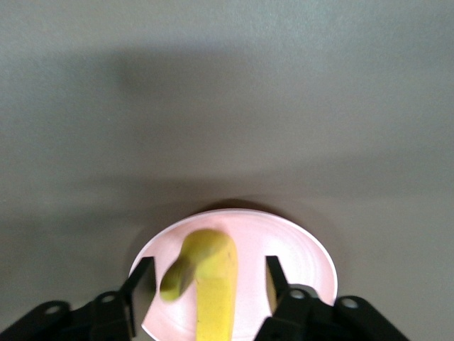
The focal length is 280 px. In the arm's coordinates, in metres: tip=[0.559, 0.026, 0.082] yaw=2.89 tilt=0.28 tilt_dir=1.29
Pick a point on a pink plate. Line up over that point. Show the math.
Pink plate: pixel (260, 234)
Spot straight below the gripper: (212, 242)
Gap right in the picture ≈ 0.039 m
Gap up in the picture ≈ -0.029 m, ignoring height (the point only appears above the landing spot because of the viewpoint)
Picture right, in the arm's axes = (cos(yaw), sin(yaw)) = (cos(2.89), sin(2.89)) = (-0.969, 0.249)
Picture up, in the arm's axes = (-sin(yaw), cos(yaw)) = (-0.249, -0.969)
Move = gap right × picture right + gap up × picture up = 0.039 × (-0.969, 0.249) + (-0.029) × (-0.249, -0.969) = (-0.031, 0.038) m
Goal = tip + move = (0.559, 0.026) + (-0.031, 0.038) = (0.528, 0.064) m
Length of the move = √((-0.031)² + 0.038²) = 0.049 m
Lined up to begin with (within 0.02 m)? 0.049 ≥ 0.02, so no
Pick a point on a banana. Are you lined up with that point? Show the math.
Banana: pixel (207, 259)
Spot straight below the gripper: (212, 242)
Gap right in the picture ≈ -0.004 m
Gap up in the picture ≈ -0.006 m
Picture right, in the arm's axes = (cos(yaw), sin(yaw)) = (cos(2.89), sin(2.89)) = (-0.969, 0.249)
Picture up, in the arm's axes = (-sin(yaw), cos(yaw)) = (-0.249, -0.969)
Move = gap right × picture right + gap up × picture up = -0.004 × (-0.969, 0.249) + (-0.006) × (-0.249, -0.969) = (0.005, 0.005) m
Goal = tip + move = (0.559, 0.026) + (0.005, 0.005) = (0.564, 0.031) m
Length of the move = √(0.005² + 0.005²) = 0.007 m
Lined up (within 0.02 m)? 0.007 < 0.02, so yes
